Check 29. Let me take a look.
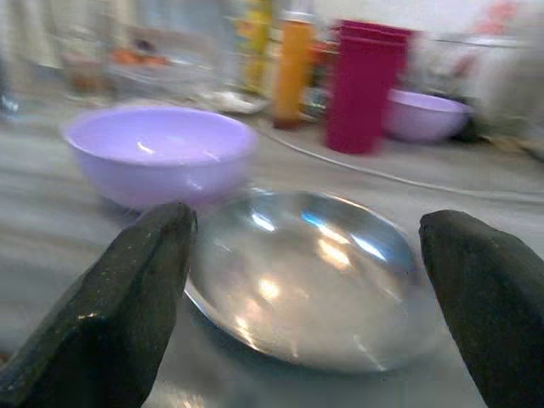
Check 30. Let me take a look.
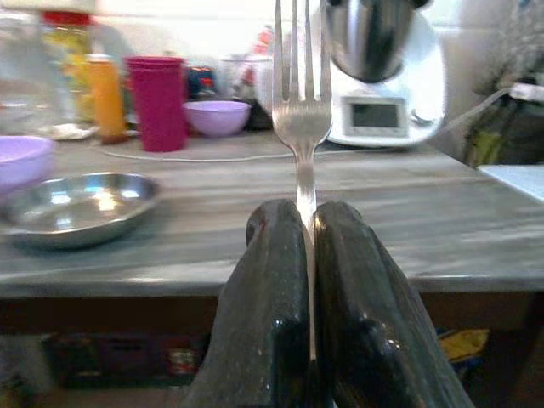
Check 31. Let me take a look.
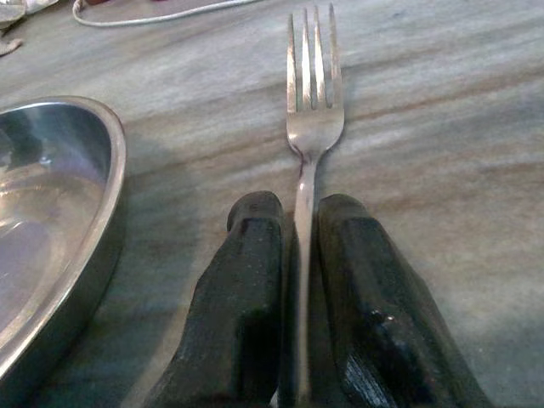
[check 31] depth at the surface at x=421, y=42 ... 14.6 cm
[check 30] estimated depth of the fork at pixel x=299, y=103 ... 12.3 cm
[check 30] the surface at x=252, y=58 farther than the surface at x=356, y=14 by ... 17.0 cm
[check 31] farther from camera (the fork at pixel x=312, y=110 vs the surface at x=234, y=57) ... The surface at x=234, y=57
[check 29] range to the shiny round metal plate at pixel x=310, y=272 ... 23.3 cm
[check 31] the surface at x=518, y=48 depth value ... 12.7 cm
